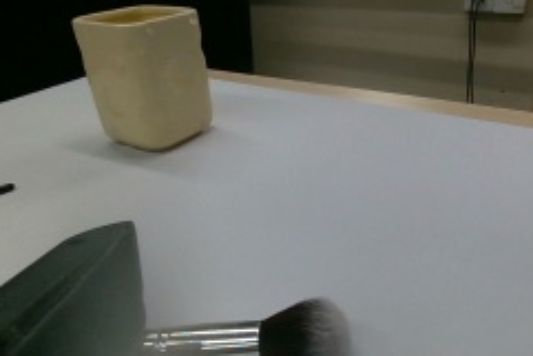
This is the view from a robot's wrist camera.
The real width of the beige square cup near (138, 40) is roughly 9.5 cm.
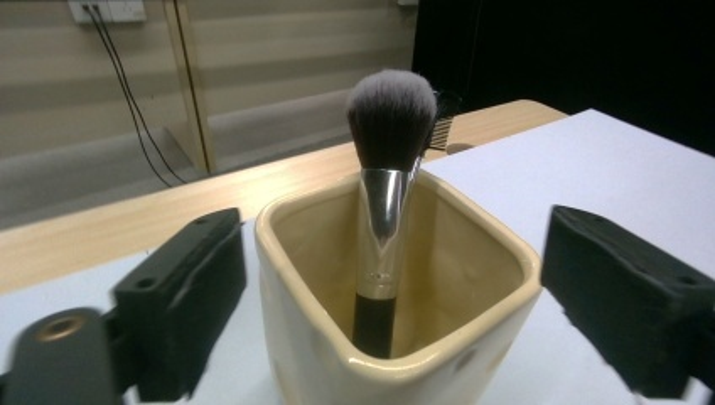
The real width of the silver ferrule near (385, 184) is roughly 1.8 cm.
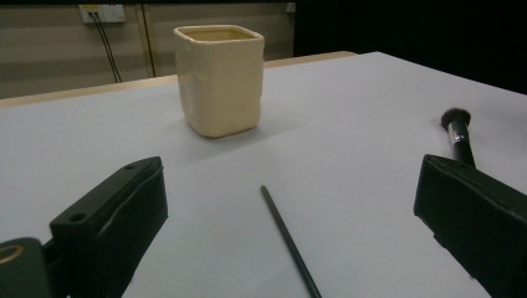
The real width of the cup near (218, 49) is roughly 9.2 cm.
